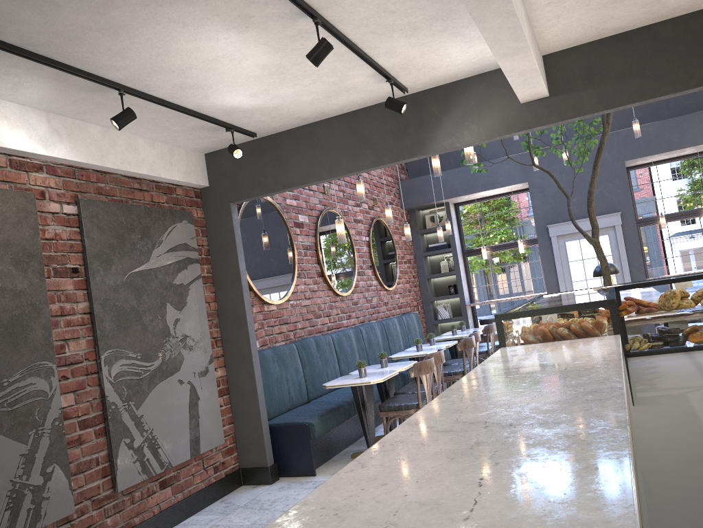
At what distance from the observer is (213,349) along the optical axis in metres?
5.38

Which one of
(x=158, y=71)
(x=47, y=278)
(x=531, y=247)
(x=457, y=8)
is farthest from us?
(x=531, y=247)

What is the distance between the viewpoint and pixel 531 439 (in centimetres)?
113

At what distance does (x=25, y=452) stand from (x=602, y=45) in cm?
454

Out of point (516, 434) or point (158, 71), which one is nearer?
point (516, 434)

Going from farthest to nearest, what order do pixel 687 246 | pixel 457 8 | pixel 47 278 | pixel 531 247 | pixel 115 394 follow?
pixel 531 247
pixel 687 246
pixel 115 394
pixel 47 278
pixel 457 8

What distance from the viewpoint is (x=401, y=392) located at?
600 cm

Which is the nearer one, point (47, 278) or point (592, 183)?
point (47, 278)

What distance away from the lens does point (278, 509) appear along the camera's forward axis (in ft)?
15.1

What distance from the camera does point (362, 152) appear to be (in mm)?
4947

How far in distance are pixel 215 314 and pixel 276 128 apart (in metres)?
1.74

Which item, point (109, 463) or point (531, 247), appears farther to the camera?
point (531, 247)

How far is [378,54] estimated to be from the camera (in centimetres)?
392

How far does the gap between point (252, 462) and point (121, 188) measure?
260cm

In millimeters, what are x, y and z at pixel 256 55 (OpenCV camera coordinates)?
(-569, -1282, 3643)

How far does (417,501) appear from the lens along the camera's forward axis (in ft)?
2.92

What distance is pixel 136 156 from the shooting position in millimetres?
4736

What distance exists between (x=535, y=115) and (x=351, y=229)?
4.56 meters

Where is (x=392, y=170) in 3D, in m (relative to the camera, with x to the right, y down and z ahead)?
(0.73, -1.78, 10.95)

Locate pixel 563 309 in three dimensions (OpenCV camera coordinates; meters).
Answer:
(0.92, 0.17, 2.64)

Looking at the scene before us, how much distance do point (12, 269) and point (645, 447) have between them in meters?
3.48

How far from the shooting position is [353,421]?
6482mm

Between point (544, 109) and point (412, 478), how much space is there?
12.8 feet
